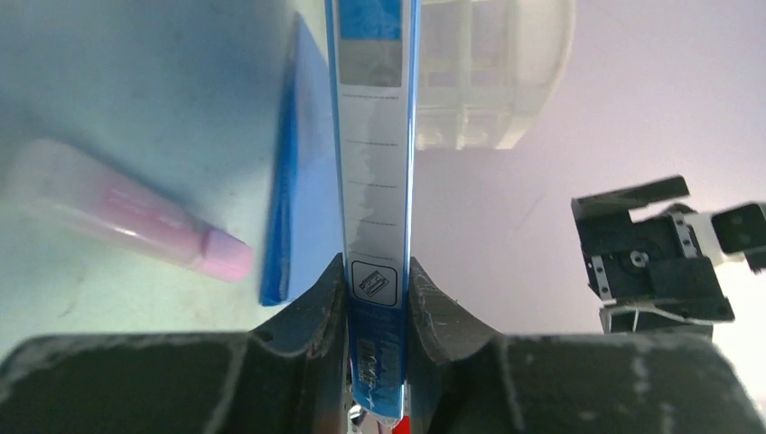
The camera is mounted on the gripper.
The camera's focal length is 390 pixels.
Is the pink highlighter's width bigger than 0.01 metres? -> Yes
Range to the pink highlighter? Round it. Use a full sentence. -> The camera is separated from the pink highlighter by 0.11 metres.
